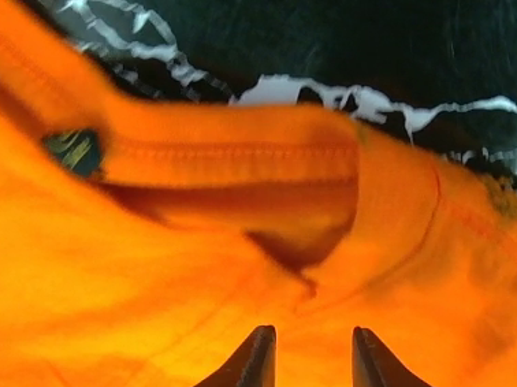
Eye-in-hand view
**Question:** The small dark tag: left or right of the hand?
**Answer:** left

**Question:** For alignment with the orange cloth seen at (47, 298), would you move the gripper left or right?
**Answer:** left

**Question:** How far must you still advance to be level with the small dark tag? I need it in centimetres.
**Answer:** 3.3

